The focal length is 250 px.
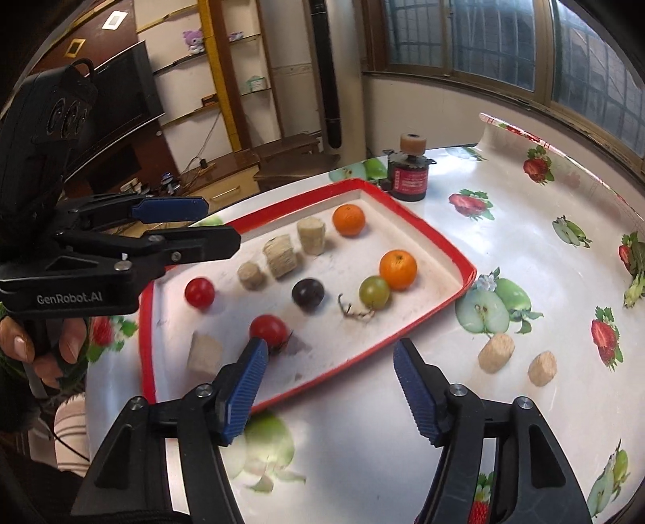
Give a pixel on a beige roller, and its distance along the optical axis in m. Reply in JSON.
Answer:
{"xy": [413, 144], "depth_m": 0.261}

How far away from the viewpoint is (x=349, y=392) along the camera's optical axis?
169mm

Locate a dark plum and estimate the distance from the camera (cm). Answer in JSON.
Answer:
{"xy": [307, 292], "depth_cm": 20.7}

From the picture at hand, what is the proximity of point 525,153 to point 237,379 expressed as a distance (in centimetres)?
59.7

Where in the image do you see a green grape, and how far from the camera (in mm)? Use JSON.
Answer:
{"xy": [374, 290], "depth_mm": 199}

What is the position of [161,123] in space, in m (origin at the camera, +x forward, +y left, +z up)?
(1.300, 1.283, 1.181)

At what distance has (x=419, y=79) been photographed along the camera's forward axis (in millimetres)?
1149

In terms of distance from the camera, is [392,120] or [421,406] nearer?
[421,406]

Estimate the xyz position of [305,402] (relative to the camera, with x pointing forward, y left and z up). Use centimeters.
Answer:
(16.7, 1.7, -9.3)

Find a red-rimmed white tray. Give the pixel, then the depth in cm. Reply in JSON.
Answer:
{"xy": [435, 242], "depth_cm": 23.1}

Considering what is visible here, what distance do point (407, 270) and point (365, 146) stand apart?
2000mm

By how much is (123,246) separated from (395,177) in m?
0.309

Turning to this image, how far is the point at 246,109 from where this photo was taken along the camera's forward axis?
5.118ft

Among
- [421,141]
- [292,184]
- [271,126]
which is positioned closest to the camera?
[421,141]

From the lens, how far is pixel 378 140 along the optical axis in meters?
1.864

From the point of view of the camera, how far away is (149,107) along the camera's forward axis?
1.087 metres

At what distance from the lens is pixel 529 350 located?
16.2 centimetres

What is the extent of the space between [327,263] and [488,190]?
1.003 feet

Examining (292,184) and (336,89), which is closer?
(292,184)

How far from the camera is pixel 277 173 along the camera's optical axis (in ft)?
3.510

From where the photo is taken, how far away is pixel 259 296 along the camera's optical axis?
9.18 inches
